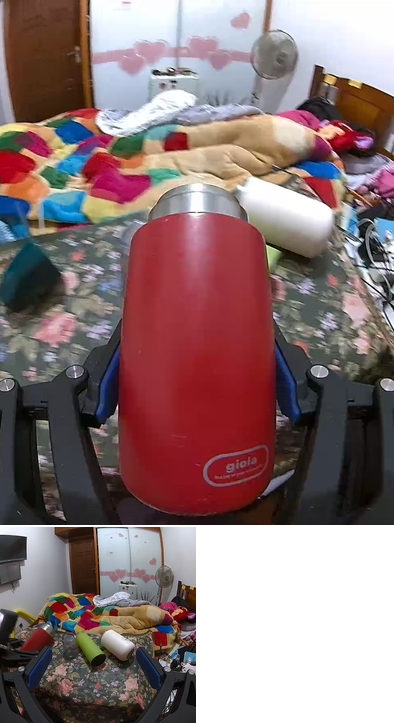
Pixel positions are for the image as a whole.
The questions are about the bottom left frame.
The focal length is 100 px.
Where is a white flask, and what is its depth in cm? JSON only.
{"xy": [117, 647], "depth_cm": 35.3}
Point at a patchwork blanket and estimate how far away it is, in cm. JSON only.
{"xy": [96, 616], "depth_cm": 89.5}
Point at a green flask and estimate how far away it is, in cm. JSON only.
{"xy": [89, 648], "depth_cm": 37.4}
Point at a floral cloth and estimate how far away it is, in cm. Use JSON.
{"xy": [89, 687], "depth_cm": 28.2}
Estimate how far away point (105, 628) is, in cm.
71.0
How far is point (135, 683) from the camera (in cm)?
27.3
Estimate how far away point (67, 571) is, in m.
2.703
